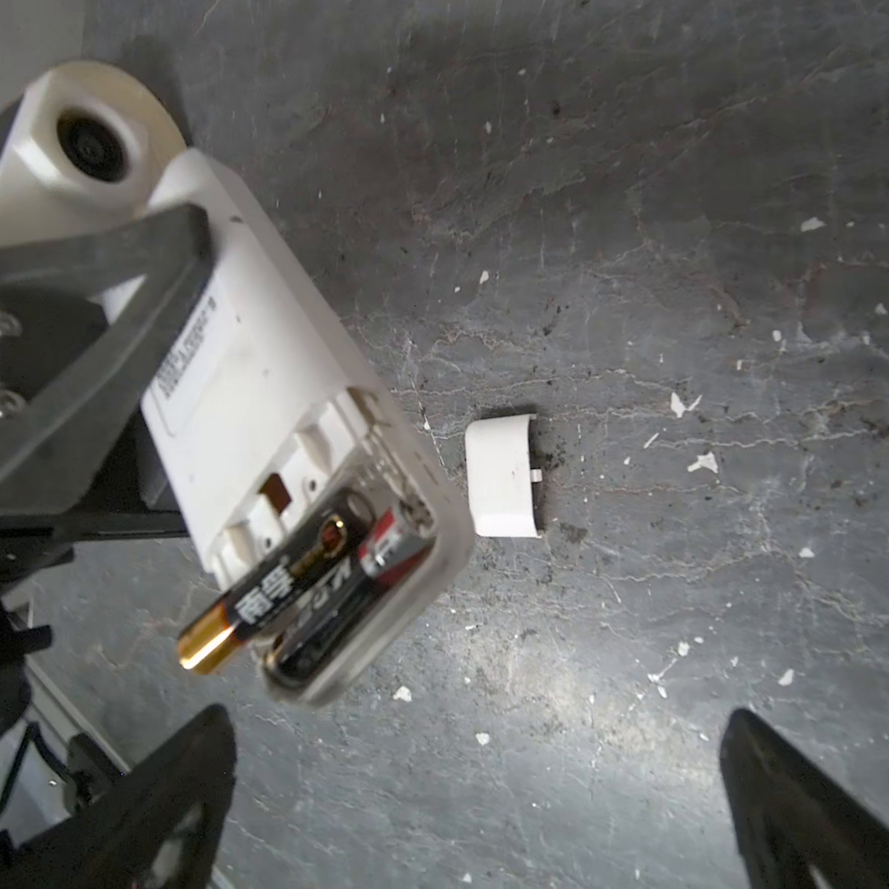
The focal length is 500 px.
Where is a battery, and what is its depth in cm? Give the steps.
Location: (325, 538)
Opposite edges: (183, 666), (367, 505)
Size in the image = √((367 - 183)² + (666 - 505)²) = 244 px
Physical size ≈ 4.5 cm
Distance from the camera = focal length · physical size / size in the image = 500 · 4.5 / 244 = 9.2 cm
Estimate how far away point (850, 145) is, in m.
0.177
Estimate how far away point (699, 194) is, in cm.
20.1
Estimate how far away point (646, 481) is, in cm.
21.3
